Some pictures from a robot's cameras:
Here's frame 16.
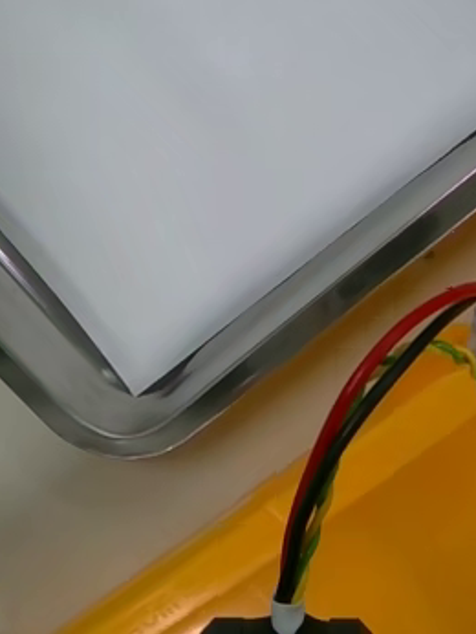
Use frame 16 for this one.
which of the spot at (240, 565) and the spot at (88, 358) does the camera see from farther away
The spot at (88, 358).

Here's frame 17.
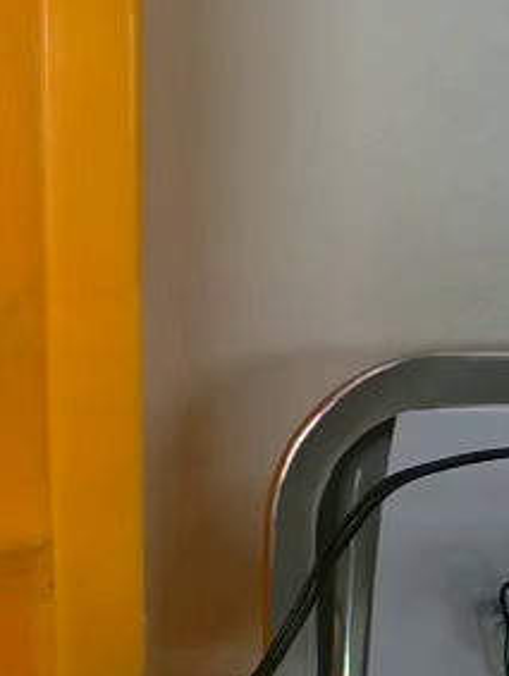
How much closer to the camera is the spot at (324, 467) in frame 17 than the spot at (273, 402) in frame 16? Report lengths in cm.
8 cm.

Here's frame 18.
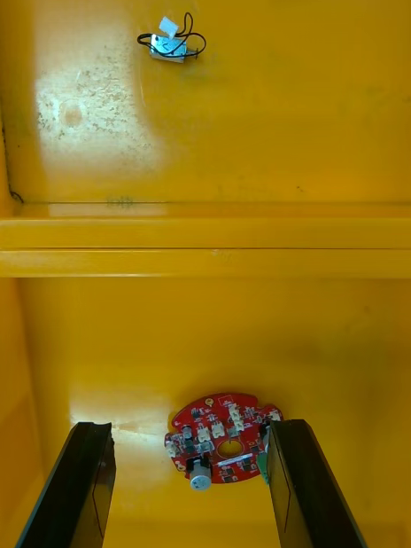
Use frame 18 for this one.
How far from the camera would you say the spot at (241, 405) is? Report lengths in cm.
25 cm.

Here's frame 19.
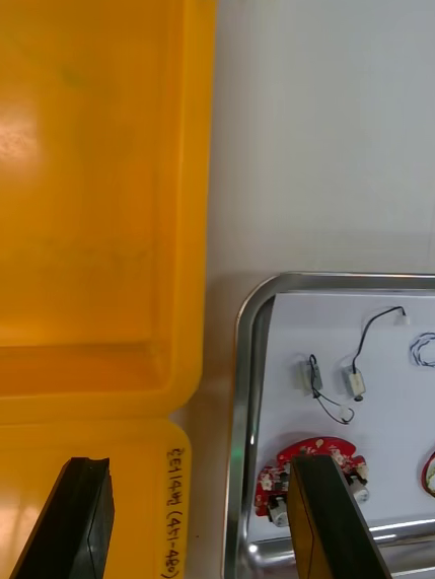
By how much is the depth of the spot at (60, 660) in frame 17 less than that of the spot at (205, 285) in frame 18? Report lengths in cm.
8 cm.

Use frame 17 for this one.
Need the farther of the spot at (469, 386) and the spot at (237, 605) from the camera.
The spot at (237, 605).

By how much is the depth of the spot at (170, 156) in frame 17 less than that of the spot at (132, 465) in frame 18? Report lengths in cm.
6 cm.

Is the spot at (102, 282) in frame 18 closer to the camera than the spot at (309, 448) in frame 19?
Yes.

